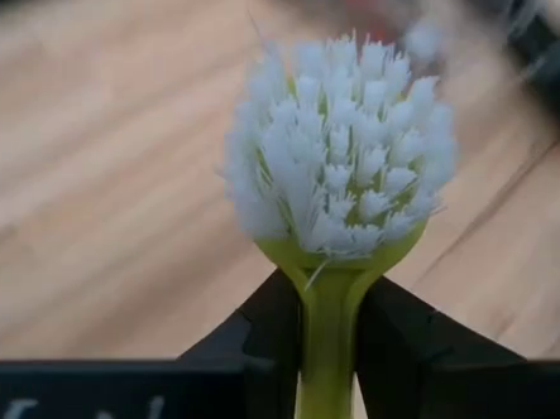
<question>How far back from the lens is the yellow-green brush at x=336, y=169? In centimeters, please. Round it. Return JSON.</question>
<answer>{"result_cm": 8}</answer>
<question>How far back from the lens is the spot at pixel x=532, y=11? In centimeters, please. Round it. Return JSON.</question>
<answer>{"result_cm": 47}</answer>
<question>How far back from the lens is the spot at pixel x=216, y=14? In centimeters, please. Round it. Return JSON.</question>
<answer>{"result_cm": 37}</answer>
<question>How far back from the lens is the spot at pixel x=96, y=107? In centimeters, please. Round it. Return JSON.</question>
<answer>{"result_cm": 32}</answer>
